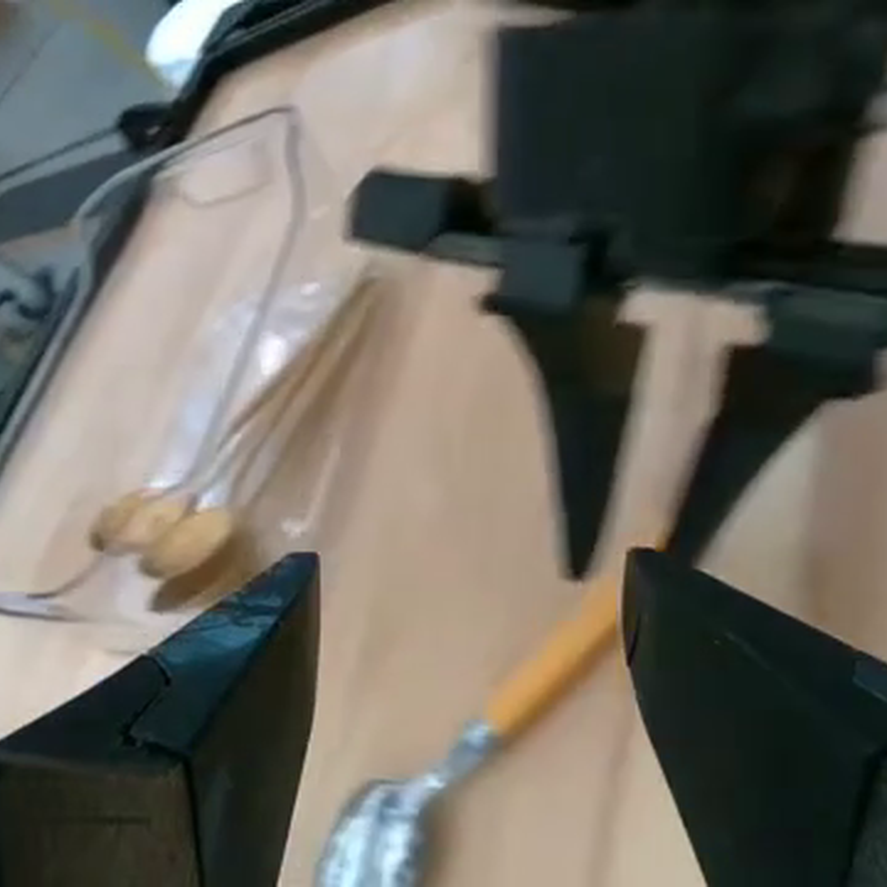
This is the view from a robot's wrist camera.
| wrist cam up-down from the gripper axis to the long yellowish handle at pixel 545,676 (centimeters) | down by 10.8 |
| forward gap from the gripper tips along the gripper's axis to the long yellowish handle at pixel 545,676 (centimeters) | 13.3 |
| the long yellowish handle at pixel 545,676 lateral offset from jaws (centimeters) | right by 4.4 |
